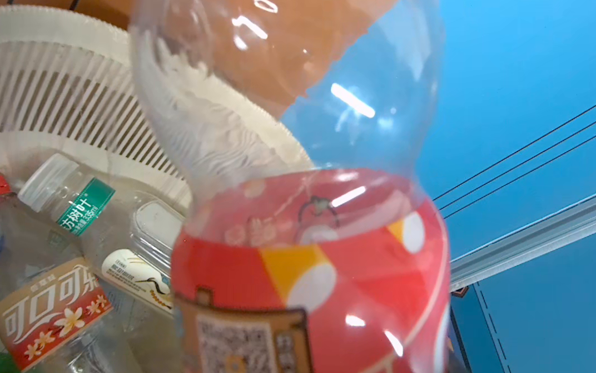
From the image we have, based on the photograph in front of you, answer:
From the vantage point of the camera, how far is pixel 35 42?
0.221m

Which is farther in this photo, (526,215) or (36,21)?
(526,215)

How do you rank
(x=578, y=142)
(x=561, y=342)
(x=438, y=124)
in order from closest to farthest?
(x=438, y=124) < (x=578, y=142) < (x=561, y=342)

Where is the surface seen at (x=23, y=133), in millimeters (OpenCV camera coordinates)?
(-194, -36, 280)

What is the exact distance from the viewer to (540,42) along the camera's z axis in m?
0.358

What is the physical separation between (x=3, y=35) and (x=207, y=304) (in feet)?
0.712

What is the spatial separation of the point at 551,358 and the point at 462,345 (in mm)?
167

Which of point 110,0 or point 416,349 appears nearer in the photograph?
point 416,349

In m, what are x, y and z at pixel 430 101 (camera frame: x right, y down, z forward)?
(0.144, -0.087, 0.391)

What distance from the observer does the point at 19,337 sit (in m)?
0.270

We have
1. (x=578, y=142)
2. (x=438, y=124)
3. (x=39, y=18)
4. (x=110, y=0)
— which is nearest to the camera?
(x=39, y=18)

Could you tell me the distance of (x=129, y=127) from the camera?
0.299 meters

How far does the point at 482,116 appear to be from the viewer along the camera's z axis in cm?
44.3

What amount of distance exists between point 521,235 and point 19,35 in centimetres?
79.9

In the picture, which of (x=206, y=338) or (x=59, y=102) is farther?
(x=59, y=102)

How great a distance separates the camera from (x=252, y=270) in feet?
0.199

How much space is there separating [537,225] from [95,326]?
2.398 ft

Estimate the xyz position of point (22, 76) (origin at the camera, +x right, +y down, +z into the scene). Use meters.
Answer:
(-0.166, -0.064, 0.236)

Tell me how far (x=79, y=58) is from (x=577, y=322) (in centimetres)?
80.8

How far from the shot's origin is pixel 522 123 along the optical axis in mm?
463

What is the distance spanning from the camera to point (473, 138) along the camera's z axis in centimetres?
48.0

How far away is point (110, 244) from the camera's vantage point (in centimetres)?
30.5

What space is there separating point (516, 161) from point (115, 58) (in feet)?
1.728
